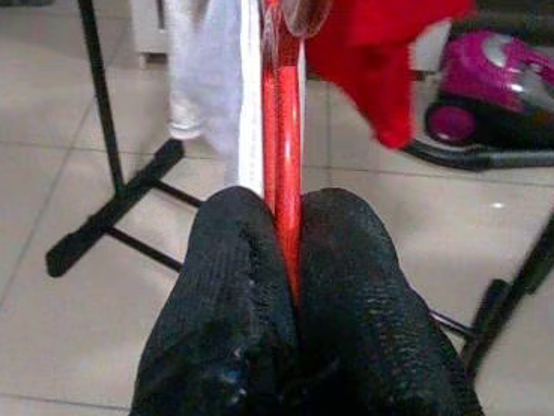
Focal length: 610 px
The distance from the camera to the spot at (425, 162) is fifty-one inches.
distance from the spot at (78, 227) to the spot at (5, 362) is roughly ten inches
The distance between the camera and the spot at (95, 277) comes out to forty-one inches.
The depth of the spot at (466, 344) is thirty-eight inches.
The direct distance between the spot at (425, 162) and the spot at (96, 66) works out to twenty-nine inches.
Compared with the spot at (376, 322), the spot at (96, 66) is farther from the lens by thirty-three inches.
